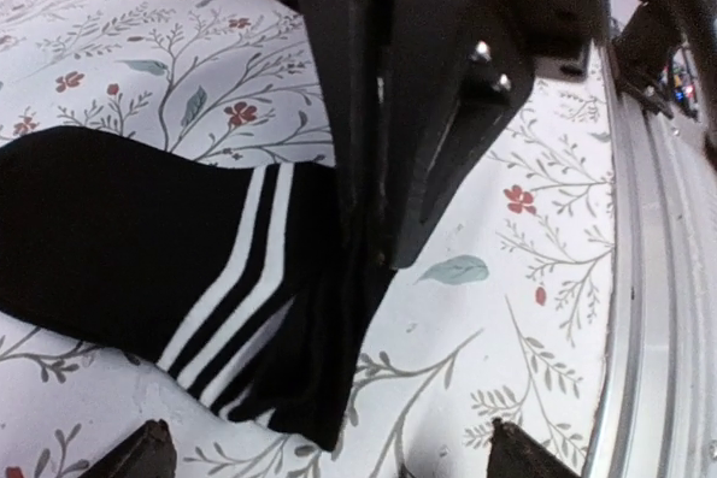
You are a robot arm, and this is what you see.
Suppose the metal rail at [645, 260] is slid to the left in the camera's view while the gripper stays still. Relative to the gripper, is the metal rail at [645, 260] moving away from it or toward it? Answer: Toward it
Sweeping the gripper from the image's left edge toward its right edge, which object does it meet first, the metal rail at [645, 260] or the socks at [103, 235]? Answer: The socks
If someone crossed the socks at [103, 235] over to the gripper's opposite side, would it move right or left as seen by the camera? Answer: Right
